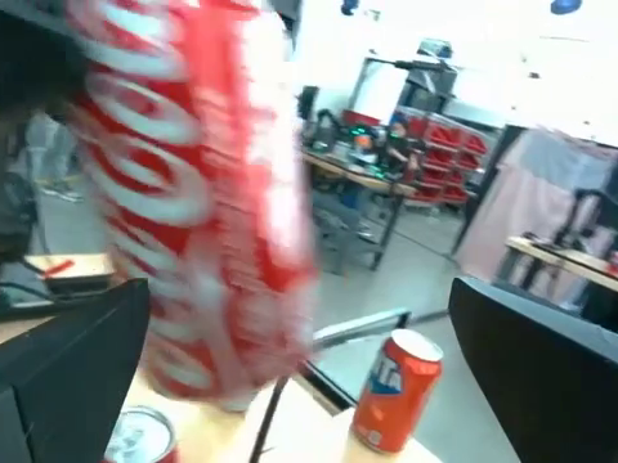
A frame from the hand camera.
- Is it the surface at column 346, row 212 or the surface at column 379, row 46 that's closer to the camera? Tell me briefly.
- Pretty sure it's the surface at column 346, row 212.
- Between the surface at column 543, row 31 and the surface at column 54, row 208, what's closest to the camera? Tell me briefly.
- The surface at column 54, row 208 is nearer.
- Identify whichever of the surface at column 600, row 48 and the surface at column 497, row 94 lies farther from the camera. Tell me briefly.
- The surface at column 497, row 94, by depth.
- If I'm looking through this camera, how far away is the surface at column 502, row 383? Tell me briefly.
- About 0.09 metres from the camera.
